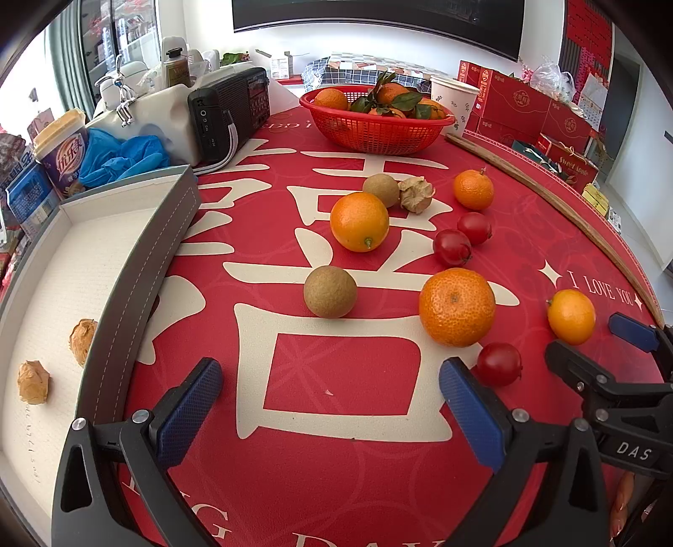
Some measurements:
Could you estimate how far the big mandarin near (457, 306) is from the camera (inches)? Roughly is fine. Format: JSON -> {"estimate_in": 4}
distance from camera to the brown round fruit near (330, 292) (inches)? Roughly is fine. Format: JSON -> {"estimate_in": 5}
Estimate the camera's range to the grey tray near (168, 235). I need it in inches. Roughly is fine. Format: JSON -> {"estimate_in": 5}
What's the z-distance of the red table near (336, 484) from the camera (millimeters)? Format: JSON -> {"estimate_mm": 84}
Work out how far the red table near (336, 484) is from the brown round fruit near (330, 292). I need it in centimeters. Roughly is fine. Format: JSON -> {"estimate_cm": 9}
